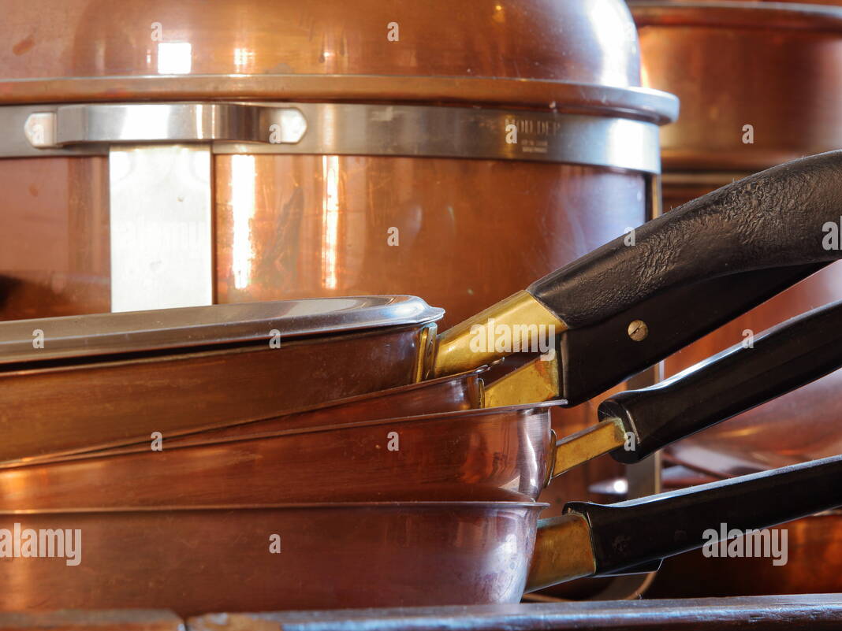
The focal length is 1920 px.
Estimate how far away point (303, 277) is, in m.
0.72
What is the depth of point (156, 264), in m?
0.72
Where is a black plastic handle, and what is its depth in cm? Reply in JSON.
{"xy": [773, 497], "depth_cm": 68.6}
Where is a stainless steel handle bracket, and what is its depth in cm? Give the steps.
Pixel: (164, 123)
Opposite edges: (24, 125), (306, 121)
Size in the image = √((306 − 24)² + (125 − 121)²) = 282 px
Physical size ≈ 10.4 cm
Distance = focal length × physical size / size in the image = 1920 × 10.4 / 282 = 70.8 cm
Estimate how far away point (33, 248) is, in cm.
73.6
